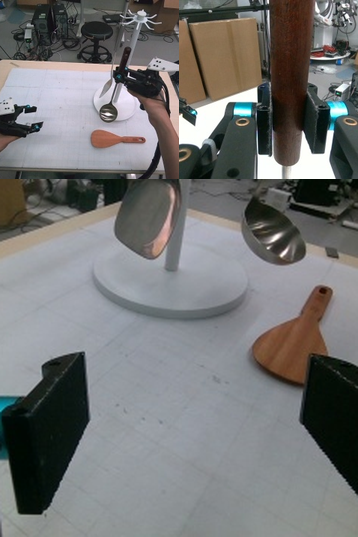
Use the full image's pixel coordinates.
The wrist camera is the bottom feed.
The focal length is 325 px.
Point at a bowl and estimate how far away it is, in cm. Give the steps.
Position in the image: (273, 230)
Endpoints: (245, 209), (298, 262)
Size in the image = √((298 - 245)² + (262 - 209)²) = 75 px
Physical size ≈ 6.9 cm
Distance = focal length × physical size / size in the image = 325 × 6.9 / 75 = 29.9 cm
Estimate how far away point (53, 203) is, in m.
2.327
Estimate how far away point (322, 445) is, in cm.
9.2
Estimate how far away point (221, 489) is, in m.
0.223
